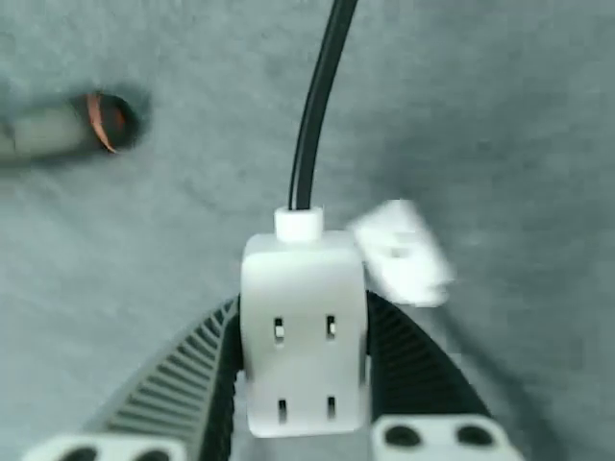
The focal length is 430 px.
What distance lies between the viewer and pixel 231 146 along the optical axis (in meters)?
0.245

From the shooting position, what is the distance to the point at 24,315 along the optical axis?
253 millimetres

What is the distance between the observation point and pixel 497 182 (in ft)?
0.794

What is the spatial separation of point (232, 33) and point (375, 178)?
11.4 centimetres

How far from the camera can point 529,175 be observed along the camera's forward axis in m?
0.241

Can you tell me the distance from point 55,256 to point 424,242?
0.209 meters

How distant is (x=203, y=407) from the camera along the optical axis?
3.29 inches

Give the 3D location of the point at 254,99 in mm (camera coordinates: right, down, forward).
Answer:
(-29, -74, 244)

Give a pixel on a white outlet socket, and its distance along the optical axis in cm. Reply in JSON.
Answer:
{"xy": [303, 365], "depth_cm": 11.0}

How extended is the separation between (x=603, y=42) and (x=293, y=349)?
0.814 feet

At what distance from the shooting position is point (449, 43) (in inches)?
9.38

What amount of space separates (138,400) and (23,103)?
23.3 centimetres

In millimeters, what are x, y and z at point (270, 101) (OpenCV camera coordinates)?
(-20, -73, 244)

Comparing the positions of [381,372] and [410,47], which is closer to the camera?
[381,372]

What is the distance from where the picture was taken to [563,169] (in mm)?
241

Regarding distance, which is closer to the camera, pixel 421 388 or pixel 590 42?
pixel 421 388

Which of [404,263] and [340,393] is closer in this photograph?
[340,393]

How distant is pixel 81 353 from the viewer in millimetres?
253
